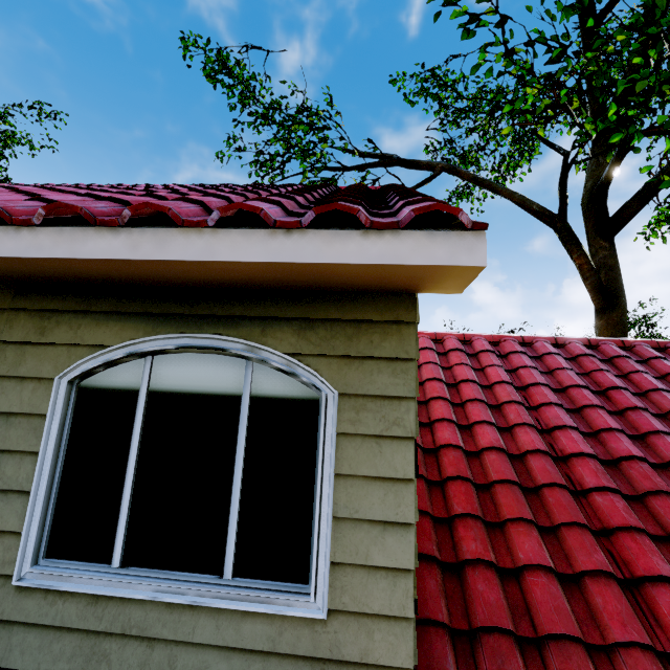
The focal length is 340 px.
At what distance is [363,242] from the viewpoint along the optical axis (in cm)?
189

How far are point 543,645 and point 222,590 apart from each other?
2475 millimetres

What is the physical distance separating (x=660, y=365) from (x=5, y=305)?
8180 mm

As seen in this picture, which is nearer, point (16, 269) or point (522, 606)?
point (16, 269)

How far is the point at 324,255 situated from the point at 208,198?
4.21 feet

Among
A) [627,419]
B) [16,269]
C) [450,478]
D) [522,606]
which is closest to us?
[16,269]

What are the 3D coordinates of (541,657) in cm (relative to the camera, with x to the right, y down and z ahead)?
(155, 242, 251)

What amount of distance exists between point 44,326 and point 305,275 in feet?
6.60

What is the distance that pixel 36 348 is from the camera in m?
2.44

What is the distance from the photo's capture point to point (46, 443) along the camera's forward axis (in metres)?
2.29

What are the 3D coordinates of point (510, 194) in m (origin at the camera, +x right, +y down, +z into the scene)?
(6.74, -5.41, 12.88)

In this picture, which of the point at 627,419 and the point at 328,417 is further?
the point at 627,419

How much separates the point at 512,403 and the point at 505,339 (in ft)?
5.82

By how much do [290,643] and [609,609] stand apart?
260cm

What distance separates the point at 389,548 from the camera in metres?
2.01

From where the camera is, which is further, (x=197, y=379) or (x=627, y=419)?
(x=627, y=419)

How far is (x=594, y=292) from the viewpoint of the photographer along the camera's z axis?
11812mm

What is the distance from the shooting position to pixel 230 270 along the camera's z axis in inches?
81.7

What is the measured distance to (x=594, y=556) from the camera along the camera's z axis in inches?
118

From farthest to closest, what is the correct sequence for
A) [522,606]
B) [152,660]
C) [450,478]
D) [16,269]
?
[450,478] → [522,606] → [16,269] → [152,660]

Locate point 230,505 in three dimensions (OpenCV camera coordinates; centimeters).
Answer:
(-68, 111, 218)

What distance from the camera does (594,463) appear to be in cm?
384

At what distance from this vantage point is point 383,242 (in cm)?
188
